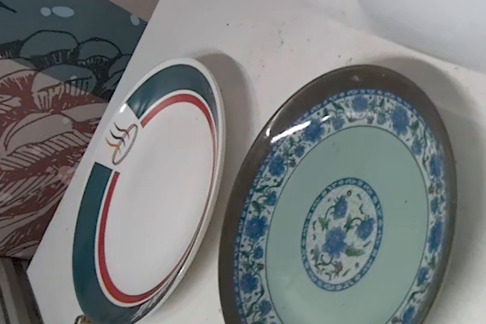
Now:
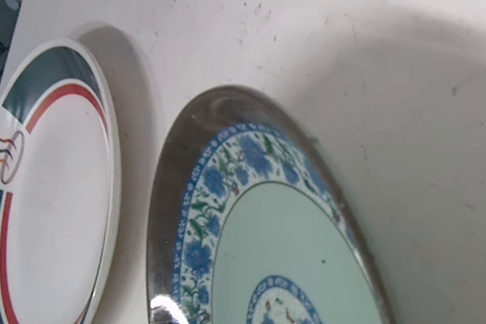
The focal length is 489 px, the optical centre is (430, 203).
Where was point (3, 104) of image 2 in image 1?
[126, 101]
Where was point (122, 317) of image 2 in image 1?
[200, 282]
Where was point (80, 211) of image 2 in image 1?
[177, 194]
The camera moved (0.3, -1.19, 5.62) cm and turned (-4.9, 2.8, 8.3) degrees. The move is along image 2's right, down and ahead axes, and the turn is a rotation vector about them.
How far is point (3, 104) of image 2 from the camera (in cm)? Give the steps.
Match in image 1: (126, 101)
Lens distortion: small, but non-square pixels can throw off triangulation
Estimated depth ≈ 30.8 cm
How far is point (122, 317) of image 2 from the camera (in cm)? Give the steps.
Match in image 1: (200, 282)
Lens distortion: small, but non-square pixels can throw off triangulation
Estimated depth ≈ 24.3 cm
